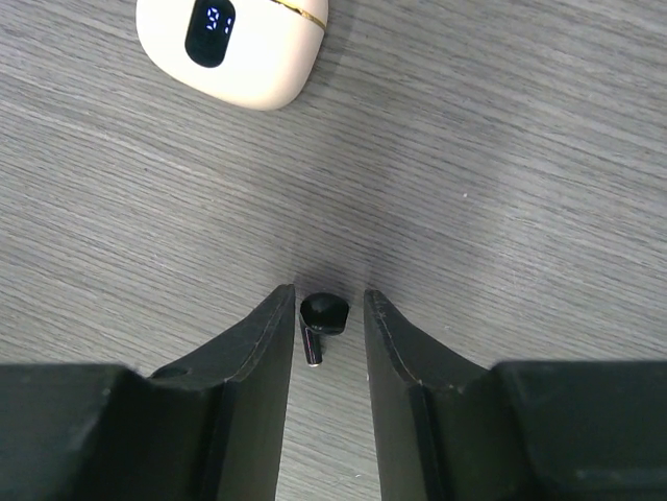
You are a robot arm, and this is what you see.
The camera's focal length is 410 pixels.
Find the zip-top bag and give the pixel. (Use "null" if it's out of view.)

null

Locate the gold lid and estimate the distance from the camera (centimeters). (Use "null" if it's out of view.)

null

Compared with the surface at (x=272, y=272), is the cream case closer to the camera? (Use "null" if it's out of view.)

Yes.

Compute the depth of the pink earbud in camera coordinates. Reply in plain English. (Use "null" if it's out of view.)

null

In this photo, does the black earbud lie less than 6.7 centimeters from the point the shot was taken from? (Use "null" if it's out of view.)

No.

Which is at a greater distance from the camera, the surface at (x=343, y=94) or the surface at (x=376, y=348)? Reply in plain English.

The surface at (x=343, y=94).

